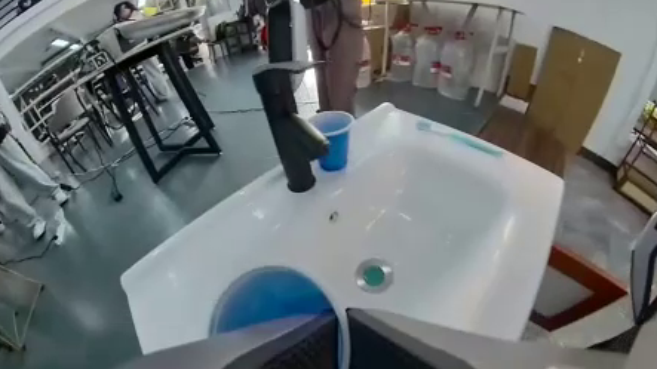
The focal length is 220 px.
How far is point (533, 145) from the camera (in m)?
1.455
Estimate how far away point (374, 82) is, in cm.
196.3
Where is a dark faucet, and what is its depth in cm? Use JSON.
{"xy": [282, 107], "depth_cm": 23.9}
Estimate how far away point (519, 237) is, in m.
0.251
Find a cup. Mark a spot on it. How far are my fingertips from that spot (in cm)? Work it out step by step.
Where the fingertips would meet: pixel (358, 306), depth ~ 11.0 cm
Cup: pixel (332, 125), depth ~ 33.8 cm
Forward = object depth - fingertip depth = 33.8 - 11.0 = 22.8 cm
Right of the fingertips ~ -2.3 cm
Down from the fingertips ~ -17.7 cm
Total distance = sqrt(forward**2 + right**2 + down**2) = sqrt(22.8**2 + (-2.3)**2 + (-17.7)**2) = 29.0 cm
